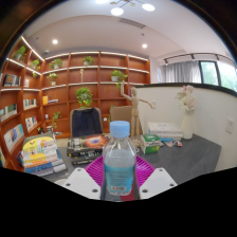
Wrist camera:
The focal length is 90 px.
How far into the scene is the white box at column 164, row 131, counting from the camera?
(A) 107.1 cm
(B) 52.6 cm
B
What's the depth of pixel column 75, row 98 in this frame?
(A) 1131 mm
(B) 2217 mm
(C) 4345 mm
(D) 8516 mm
B
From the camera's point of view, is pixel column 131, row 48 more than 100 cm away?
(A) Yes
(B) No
A
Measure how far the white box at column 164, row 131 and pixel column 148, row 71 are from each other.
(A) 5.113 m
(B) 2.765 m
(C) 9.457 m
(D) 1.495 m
B
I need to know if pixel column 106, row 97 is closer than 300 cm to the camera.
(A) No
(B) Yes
B
